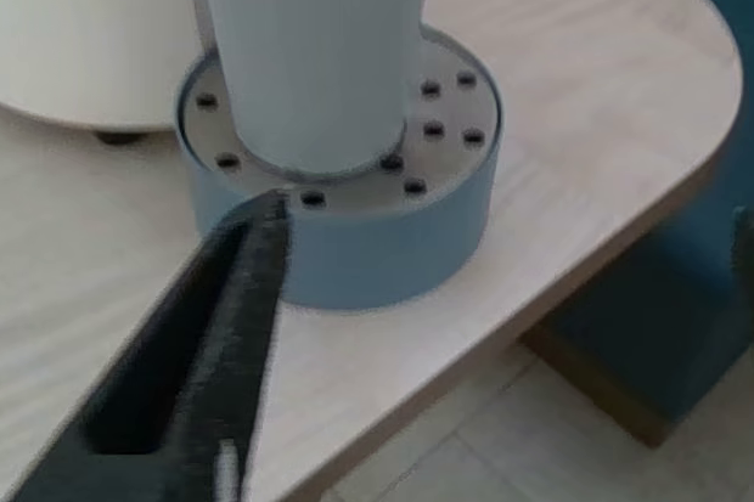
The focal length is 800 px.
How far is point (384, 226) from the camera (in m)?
0.26
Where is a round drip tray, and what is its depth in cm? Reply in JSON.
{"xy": [386, 219], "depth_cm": 25.3}
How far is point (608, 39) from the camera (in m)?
0.41
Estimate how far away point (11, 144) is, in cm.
32.8
